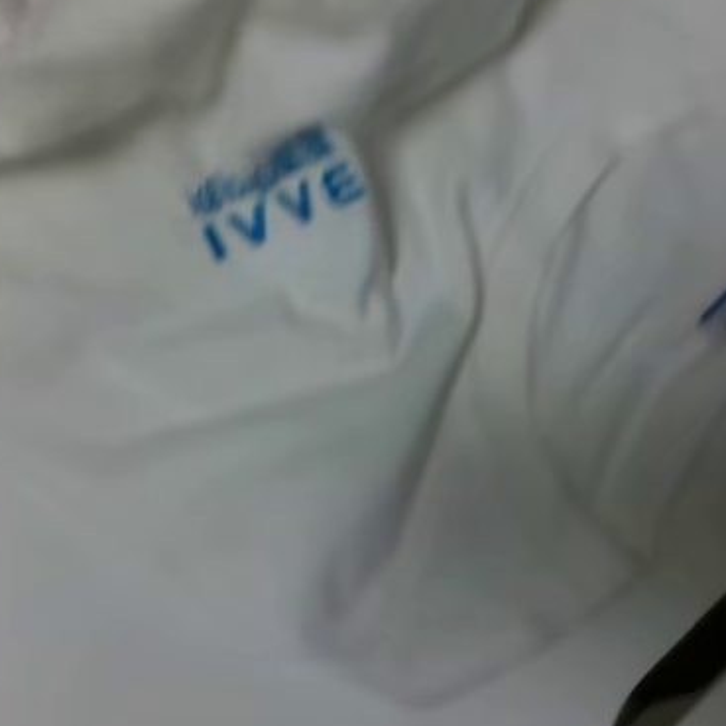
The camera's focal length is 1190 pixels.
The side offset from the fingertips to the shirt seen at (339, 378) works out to 17 mm left.
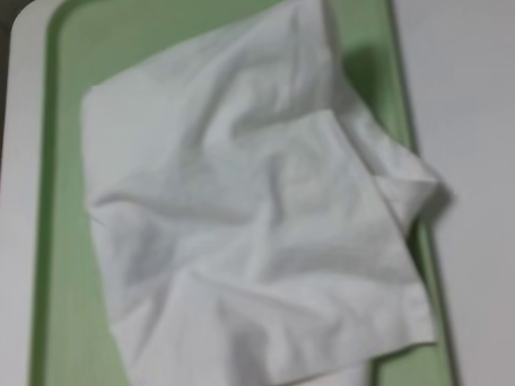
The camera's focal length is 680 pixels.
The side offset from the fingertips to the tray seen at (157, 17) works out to 67 mm left.
